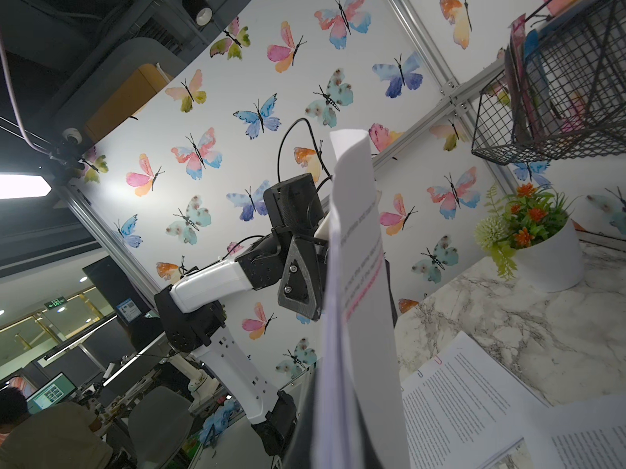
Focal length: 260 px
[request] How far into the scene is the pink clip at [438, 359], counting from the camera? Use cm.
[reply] 55.1
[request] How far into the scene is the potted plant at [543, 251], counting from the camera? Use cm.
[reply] 44.6
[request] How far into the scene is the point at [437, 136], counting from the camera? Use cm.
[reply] 73.2
